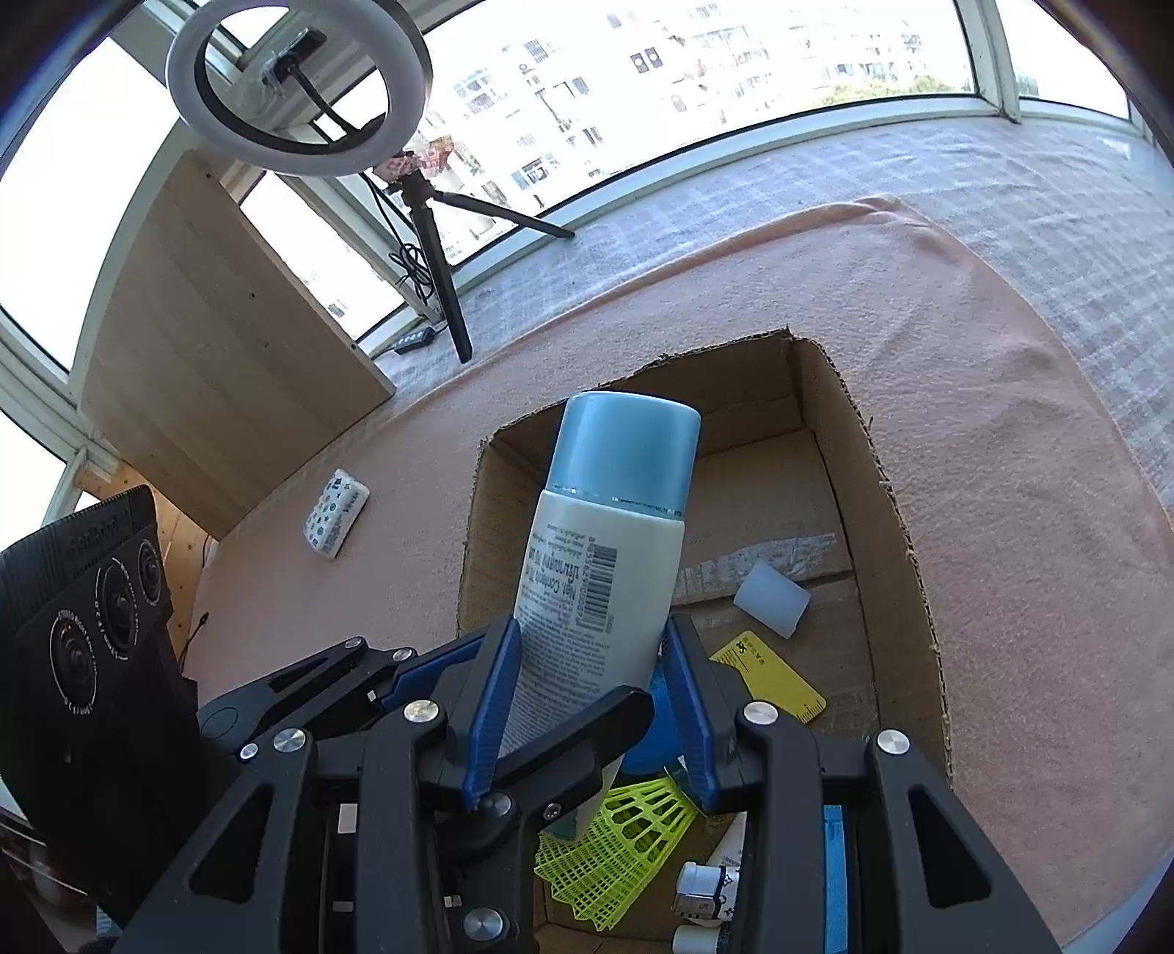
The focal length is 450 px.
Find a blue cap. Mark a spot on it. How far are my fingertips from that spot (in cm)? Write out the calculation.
Where the fingertips would meet: at (593, 632), depth: about 12.9 cm
Blue cap: at (625, 452), depth: about 11.3 cm
Forward = object depth - fingertip depth = 11.3 - 12.9 = -1.6 cm
Right of the fingertips: about 0.8 cm
Down from the fingertips: about -5.0 cm
Distance = sqrt(forward^2 + right^2 + down^2) = sqrt((-1.6)^2 + 0.8^2 + (-5.0)^2) = 5.3 cm
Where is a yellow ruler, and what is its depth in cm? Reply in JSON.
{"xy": [772, 680], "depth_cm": 16.6}
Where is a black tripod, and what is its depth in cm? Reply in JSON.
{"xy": [413, 187], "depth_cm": 32.0}
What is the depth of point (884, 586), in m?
0.134
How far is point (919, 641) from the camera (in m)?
0.105
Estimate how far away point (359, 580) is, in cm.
34.2
